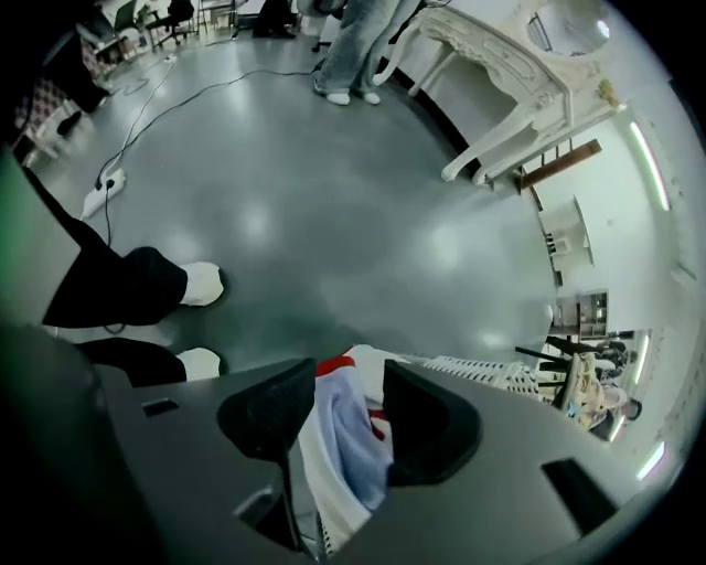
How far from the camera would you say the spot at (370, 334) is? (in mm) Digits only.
492

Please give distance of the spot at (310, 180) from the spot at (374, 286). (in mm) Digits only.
408

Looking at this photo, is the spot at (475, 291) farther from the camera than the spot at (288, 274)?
Yes

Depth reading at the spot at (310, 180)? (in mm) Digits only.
497

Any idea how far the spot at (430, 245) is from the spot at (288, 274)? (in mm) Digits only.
545

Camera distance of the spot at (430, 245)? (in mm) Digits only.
638

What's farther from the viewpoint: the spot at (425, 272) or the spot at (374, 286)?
spot at (425, 272)

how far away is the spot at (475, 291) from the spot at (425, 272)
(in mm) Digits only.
364

